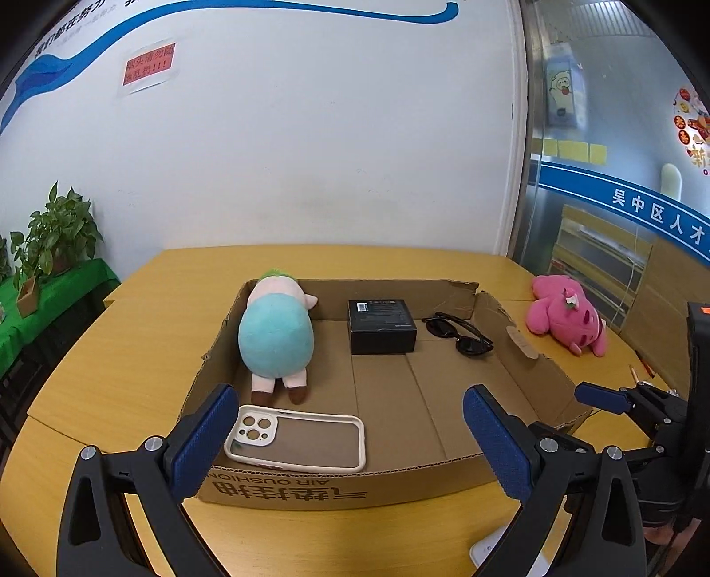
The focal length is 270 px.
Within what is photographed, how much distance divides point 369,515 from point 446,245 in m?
0.939

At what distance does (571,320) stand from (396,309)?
1.241ft

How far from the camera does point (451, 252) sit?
95.0 cm

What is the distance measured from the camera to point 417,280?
479 millimetres

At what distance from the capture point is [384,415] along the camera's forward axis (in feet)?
1.018

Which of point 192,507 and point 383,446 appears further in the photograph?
point 383,446

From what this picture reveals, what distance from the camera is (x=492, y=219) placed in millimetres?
937

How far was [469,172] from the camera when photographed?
83.5 cm

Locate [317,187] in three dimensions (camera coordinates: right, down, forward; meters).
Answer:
(-0.109, -0.377, 0.811)

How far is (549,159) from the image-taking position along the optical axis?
0.734 metres

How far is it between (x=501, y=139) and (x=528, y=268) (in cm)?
54.4

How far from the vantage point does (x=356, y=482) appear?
0.558 ft

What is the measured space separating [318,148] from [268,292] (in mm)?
621

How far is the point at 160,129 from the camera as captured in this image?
0.605 metres

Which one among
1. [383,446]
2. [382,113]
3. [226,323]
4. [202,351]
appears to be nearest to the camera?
[383,446]

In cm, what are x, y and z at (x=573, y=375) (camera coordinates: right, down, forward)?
(41.8, 13.3, 37.5)

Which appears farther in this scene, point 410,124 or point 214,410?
point 410,124

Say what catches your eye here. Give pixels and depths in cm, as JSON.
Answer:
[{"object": "pink plush", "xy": [566, 313], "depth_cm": 43.4}, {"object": "white phone case", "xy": [295, 437], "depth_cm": 27.2}, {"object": "shallow cardboard box", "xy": [337, 486], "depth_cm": 17.2}, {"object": "black box", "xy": [382, 326], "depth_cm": 40.1}]
